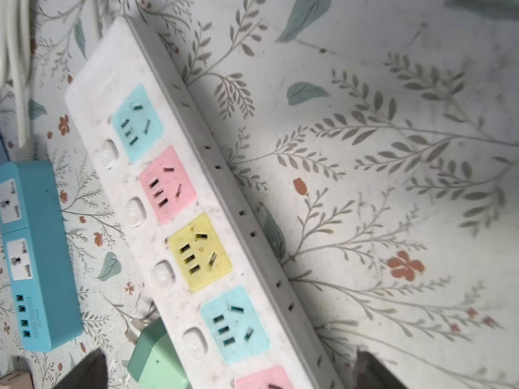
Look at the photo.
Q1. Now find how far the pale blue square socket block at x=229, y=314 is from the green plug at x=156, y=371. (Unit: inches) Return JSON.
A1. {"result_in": 3.0}

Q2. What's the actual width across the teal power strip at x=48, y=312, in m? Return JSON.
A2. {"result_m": 0.056}

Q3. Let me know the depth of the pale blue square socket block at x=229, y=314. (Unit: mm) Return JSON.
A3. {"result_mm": 163}

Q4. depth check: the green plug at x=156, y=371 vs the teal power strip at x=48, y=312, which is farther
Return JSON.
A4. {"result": "teal power strip"}

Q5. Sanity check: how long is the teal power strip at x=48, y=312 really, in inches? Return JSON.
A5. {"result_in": 6.0}

